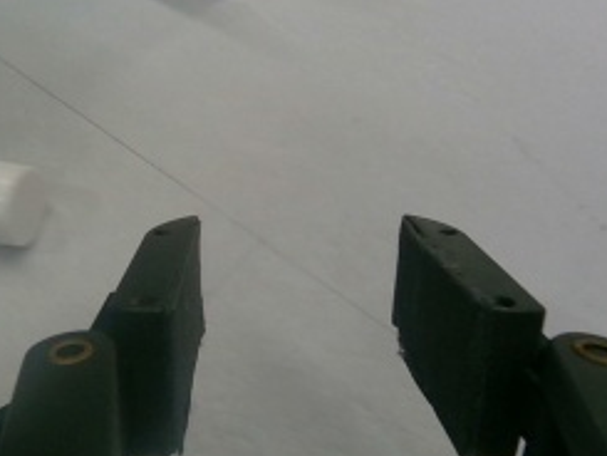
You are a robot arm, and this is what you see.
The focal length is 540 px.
Which is farther from the spot the photo was taken from, the spot at <26, 315> or the spot at <541, 343>?
Answer:
spot at <26, 315>
Quick one: depth of the spot at <68, 365> in cm? Number only.
Answer:
6.4
Which object, the spot at <521, 53> or the spot at <23, 251>, has more distance to the camera?
Answer:
spot at <521, 53>
